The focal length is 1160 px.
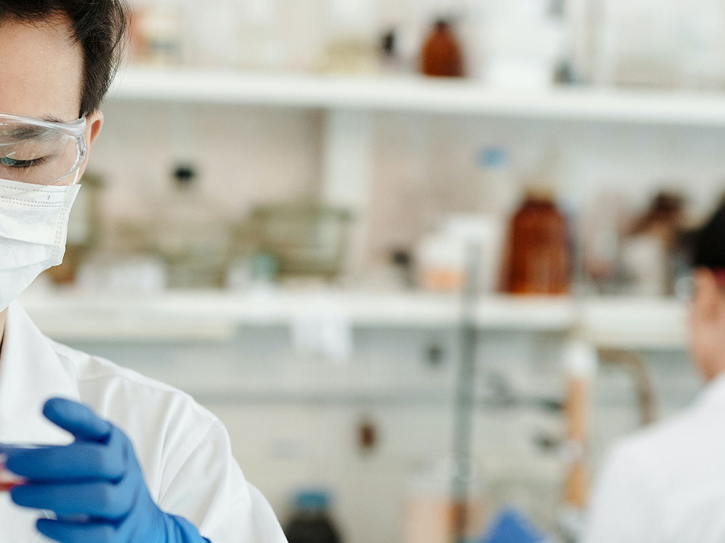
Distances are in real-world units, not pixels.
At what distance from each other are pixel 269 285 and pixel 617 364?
0.97m

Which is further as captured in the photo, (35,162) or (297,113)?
(297,113)

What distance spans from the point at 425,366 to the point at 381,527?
1.37 ft

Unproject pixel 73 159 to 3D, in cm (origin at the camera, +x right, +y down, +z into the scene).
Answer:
(-24, -9, 93)

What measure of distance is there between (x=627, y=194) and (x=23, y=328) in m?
2.32

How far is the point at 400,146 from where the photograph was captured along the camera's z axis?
2.94 metres

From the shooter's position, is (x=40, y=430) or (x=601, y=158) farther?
(x=601, y=158)

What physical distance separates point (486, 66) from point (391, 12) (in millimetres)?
293

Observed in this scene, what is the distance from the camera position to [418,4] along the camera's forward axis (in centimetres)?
292

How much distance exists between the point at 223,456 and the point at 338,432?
1901mm

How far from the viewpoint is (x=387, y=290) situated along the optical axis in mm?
2809

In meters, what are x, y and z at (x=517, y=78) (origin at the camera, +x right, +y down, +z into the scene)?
(0.36, -0.45, 2.78)

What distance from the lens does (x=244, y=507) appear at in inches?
39.4

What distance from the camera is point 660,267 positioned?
3047 mm

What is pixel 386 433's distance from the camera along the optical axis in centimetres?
295

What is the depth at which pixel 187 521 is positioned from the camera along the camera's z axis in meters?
0.89

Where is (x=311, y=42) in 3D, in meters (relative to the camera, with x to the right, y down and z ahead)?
(-0.13, -0.56, 2.83)

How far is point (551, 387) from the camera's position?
10.2 ft

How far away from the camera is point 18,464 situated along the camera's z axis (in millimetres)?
718

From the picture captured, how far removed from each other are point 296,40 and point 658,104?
0.88 meters

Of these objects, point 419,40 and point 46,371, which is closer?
point 46,371
